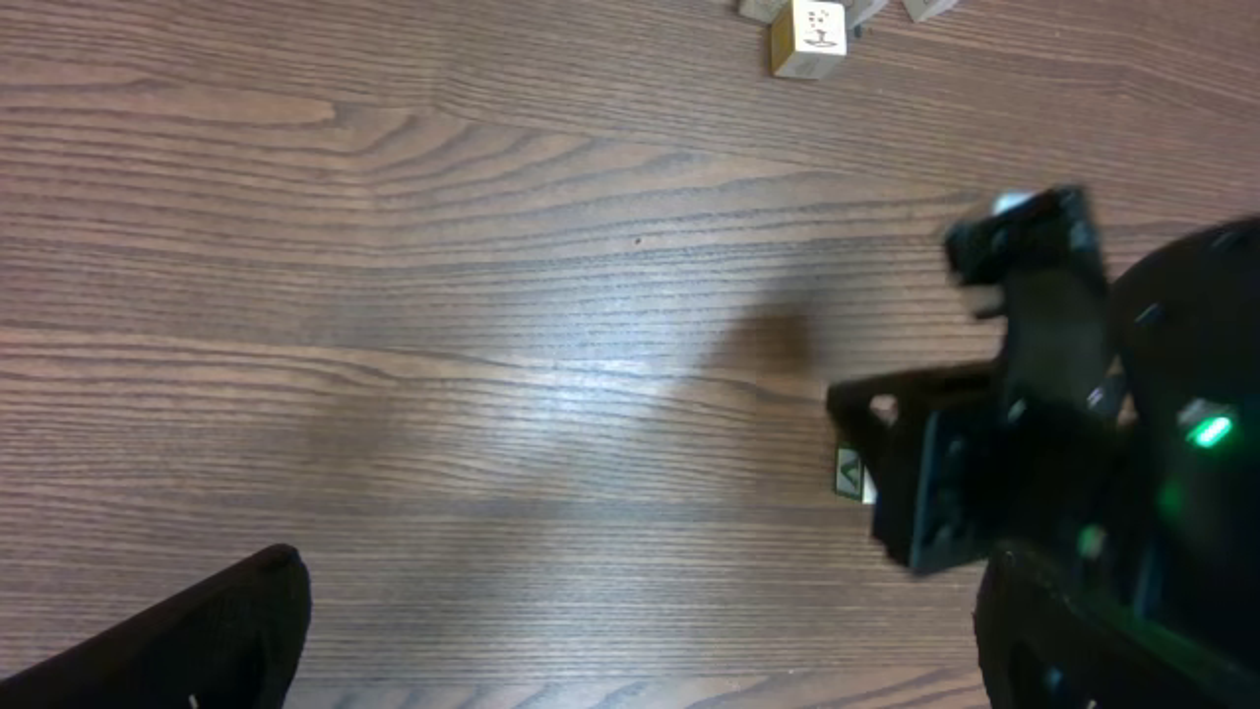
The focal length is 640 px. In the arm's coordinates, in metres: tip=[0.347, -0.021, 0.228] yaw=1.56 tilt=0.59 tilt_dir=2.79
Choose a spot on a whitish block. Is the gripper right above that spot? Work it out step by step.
Whitish block: at (808, 30)
Where the gripper would land: (528, 463)
Offset right in the image ≈ 0.141 m
Offset up in the image ≈ 0.232 m
Image right, in the arm's axes = (cos(yaw), sin(yaw)) = (cos(1.56), sin(1.56)) = (0.011, 1.000)
Image up, in the arm's axes = (-sin(yaw), cos(yaw)) = (-1.000, 0.011)
Move = offset right × image right + offset up × image up = 0.141 × (0.011, 1.000) + 0.232 × (-1.000, 0.011) = (-0.230, 0.144) m
Target = tip + move = (0.347, -0.021) + (-0.230, 0.144) = (0.117, 0.123) m
Length of the move = √((-0.230)² + 0.144²) = 0.271 m
Lined up (within 0.02 m)? 0.271 ≥ 0.02, so no
